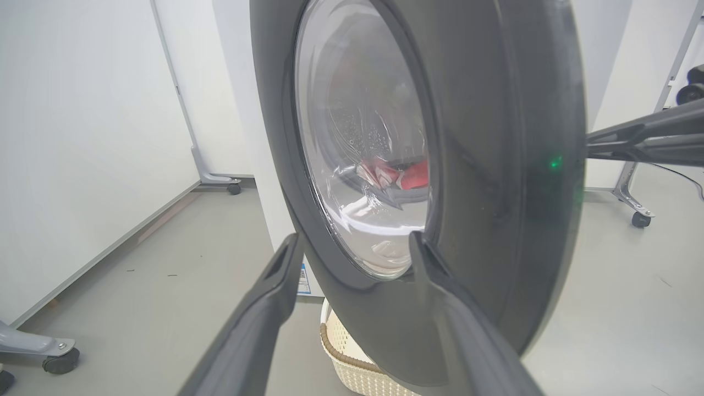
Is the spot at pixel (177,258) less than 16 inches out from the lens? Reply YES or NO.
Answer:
NO
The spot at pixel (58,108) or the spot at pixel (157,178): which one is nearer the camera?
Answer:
the spot at pixel (58,108)
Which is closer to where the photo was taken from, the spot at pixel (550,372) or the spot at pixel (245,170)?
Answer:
the spot at pixel (550,372)
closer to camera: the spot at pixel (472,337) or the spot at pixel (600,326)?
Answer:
the spot at pixel (472,337)
